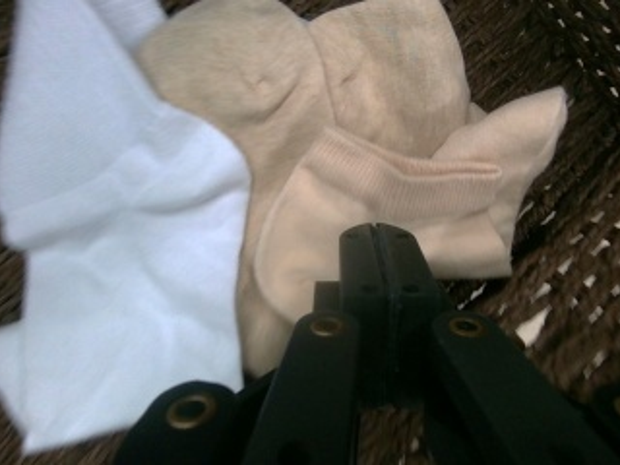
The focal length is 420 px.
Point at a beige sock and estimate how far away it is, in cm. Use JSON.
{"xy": [386, 39], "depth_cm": 16.1}
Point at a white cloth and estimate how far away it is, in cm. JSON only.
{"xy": [121, 179], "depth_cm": 15.2}
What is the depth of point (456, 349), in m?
0.065
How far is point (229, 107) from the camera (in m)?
0.151
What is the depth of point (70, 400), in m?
0.155
